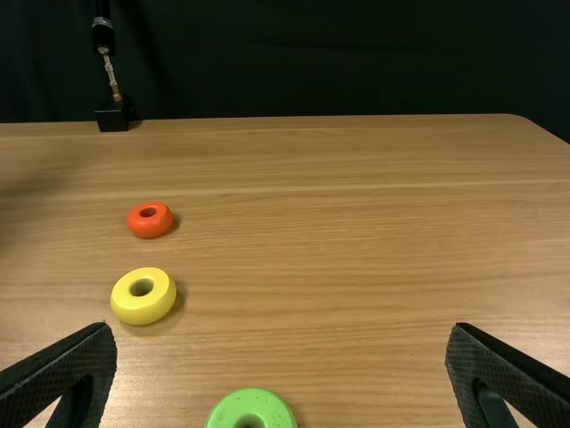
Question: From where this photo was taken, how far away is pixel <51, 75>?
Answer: 66.4 cm

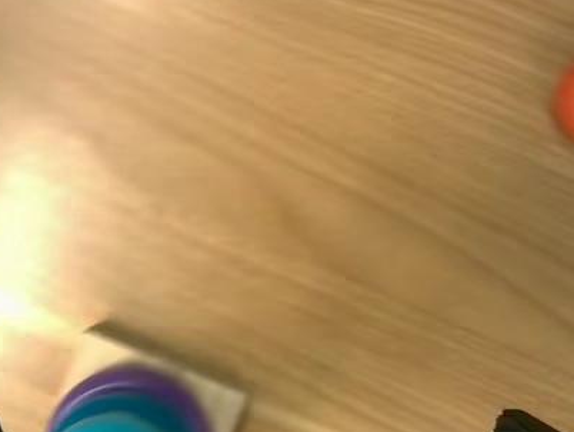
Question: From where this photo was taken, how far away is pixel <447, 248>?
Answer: 29.0 cm

